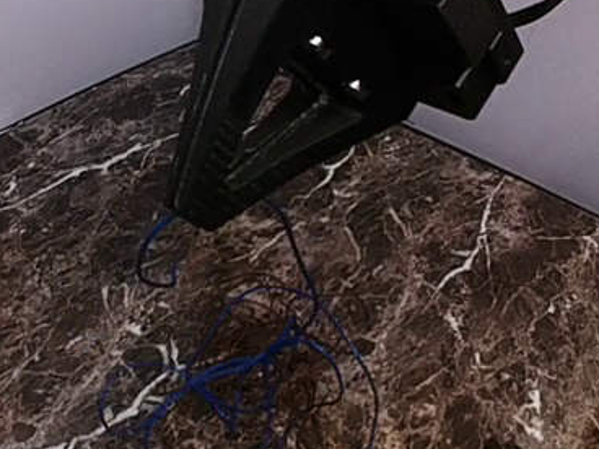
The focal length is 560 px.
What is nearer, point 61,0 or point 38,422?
point 38,422

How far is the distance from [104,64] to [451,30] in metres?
0.658

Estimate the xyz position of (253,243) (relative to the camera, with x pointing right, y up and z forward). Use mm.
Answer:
(-39, -16, 476)

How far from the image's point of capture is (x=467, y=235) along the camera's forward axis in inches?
19.85

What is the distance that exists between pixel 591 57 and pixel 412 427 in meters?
0.428

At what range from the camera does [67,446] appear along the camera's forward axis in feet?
1.055

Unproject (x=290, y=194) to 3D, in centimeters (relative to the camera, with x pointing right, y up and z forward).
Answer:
(-0.8, 2.8, 52.9)

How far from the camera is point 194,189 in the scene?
0.528ft

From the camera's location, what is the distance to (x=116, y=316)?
0.405 meters

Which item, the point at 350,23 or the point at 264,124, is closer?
the point at 350,23

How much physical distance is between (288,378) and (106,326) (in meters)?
0.141

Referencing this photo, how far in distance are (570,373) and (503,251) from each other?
0.448 ft

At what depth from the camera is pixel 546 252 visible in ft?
1.619

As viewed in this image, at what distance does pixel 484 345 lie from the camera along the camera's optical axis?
410 millimetres

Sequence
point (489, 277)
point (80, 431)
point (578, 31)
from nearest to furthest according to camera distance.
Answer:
point (80, 431)
point (489, 277)
point (578, 31)

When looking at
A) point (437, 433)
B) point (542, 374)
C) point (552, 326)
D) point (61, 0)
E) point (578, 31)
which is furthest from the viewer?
point (61, 0)

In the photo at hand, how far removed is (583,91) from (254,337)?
0.440 metres

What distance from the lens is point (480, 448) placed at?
1.135ft

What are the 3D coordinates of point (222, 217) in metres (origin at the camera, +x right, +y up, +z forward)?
(-0.024, 0.002, 0.171)

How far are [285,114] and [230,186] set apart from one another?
34 millimetres

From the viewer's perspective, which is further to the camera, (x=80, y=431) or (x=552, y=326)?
(x=552, y=326)

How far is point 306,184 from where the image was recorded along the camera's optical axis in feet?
1.776

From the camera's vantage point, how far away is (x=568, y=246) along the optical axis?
0.501m
